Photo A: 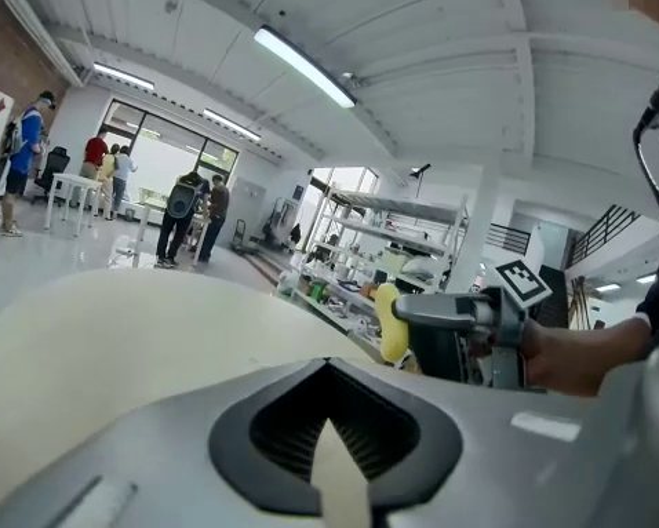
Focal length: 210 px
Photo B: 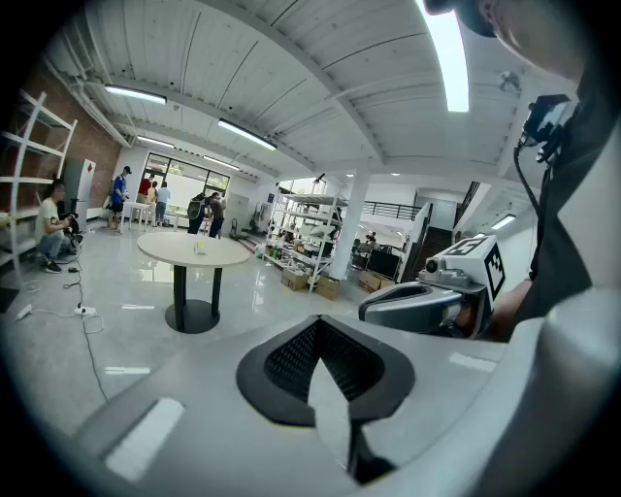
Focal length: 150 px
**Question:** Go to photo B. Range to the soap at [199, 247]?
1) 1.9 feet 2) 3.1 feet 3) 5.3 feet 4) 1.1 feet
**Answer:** 2

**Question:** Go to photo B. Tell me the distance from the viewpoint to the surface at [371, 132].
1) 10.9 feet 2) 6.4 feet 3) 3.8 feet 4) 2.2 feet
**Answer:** 2

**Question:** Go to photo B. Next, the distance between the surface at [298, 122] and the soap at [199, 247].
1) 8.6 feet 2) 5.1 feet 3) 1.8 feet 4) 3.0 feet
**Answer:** 1

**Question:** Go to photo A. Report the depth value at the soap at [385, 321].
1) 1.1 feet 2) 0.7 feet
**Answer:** 2

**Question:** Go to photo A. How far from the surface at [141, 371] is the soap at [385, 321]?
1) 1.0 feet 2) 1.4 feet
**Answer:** 2

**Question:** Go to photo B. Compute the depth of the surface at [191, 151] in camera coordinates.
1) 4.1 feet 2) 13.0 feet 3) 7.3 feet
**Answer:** 2

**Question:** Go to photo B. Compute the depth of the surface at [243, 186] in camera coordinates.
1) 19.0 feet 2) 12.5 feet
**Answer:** 1

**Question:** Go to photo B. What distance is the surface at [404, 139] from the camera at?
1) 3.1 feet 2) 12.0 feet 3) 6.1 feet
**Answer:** 3

